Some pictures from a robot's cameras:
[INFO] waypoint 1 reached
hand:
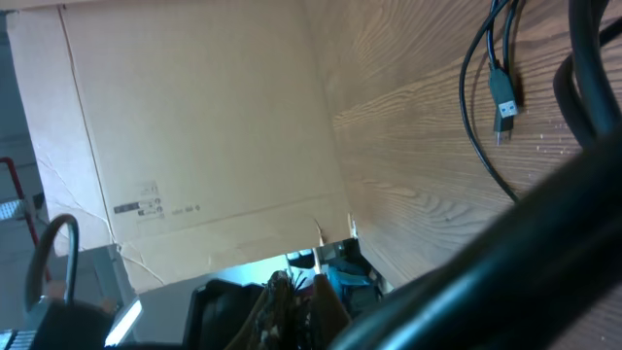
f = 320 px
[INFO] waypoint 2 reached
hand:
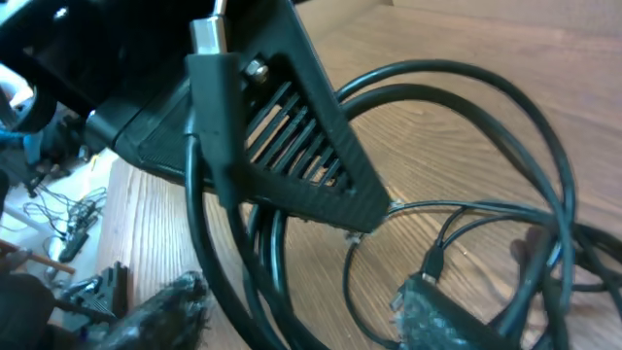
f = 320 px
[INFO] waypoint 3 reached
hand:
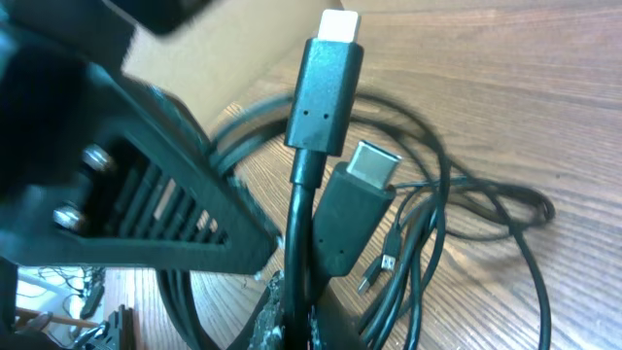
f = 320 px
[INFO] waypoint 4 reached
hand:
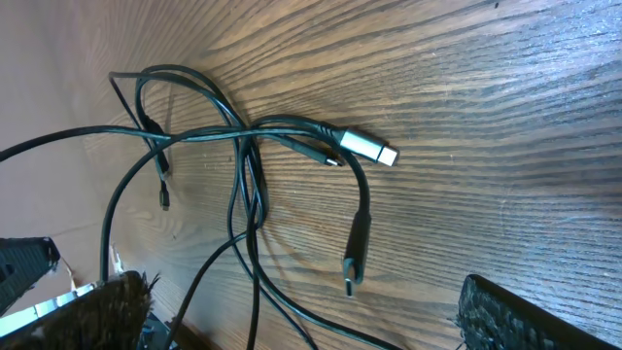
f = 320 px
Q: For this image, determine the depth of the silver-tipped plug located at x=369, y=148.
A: Around 15.7 cm
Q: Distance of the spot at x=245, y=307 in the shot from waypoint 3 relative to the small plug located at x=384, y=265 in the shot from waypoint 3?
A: Around 17.6 cm
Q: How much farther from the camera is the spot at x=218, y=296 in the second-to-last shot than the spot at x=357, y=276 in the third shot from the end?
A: 8.9 cm
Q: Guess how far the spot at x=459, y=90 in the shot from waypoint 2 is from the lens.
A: Around 46.4 cm
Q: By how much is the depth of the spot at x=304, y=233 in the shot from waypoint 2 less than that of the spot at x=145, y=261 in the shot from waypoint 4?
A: 24.1 cm
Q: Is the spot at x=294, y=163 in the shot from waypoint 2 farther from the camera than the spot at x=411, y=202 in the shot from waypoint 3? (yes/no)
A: No
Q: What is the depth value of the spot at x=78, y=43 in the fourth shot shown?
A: Around 56.5 cm
